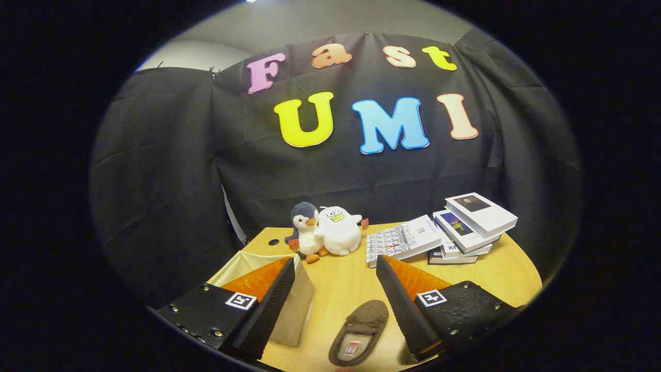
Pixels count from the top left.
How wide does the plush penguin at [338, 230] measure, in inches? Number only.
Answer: 6.1
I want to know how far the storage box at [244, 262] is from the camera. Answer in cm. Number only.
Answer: 39.3
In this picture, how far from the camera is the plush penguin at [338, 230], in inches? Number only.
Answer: 21.6
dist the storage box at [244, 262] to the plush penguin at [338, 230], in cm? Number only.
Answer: 32.1
